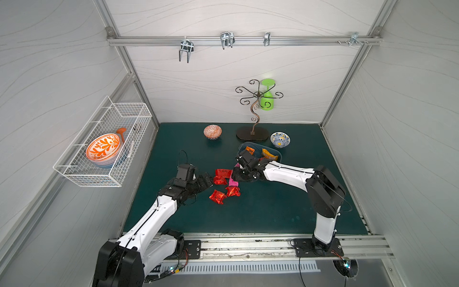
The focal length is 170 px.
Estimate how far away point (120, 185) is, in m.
0.60
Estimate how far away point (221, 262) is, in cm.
72.3
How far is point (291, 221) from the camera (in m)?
0.83
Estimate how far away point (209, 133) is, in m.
1.18
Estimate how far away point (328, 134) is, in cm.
125.2
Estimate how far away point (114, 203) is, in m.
0.83
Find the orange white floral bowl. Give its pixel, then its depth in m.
(103, 150), 0.653 m
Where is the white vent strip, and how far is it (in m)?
(186, 267), 0.716 m
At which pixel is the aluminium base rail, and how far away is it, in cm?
(245, 245), 76.2 cm
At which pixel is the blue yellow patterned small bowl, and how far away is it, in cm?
(281, 140), 113.5 cm
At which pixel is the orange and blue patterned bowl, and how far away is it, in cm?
(212, 131), 117.7 cm
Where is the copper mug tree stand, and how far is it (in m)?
(252, 133), 1.171 m
